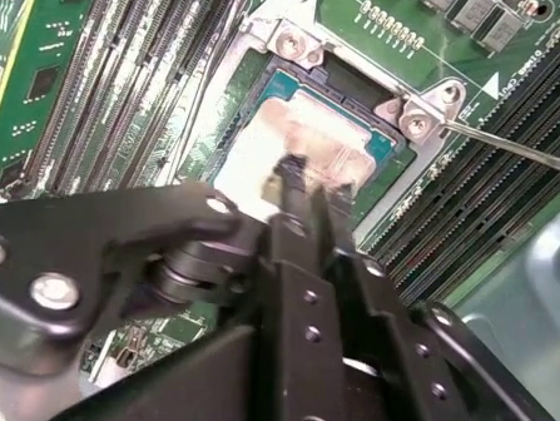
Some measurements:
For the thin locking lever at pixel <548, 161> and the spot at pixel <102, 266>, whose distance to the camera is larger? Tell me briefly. the thin locking lever at pixel <548, 161>
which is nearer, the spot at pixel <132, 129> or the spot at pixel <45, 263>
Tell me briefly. The spot at pixel <45, 263> is nearer.
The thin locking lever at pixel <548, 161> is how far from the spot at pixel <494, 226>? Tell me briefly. ~2.7 in
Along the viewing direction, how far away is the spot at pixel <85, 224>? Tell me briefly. Estimated at 3.3 in.
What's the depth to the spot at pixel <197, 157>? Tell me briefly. The camera is 6.6 in from the spot at pixel <197, 157>.
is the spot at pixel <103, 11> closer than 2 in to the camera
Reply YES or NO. NO
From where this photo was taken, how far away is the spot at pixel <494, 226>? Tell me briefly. The depth is 7.2 in.
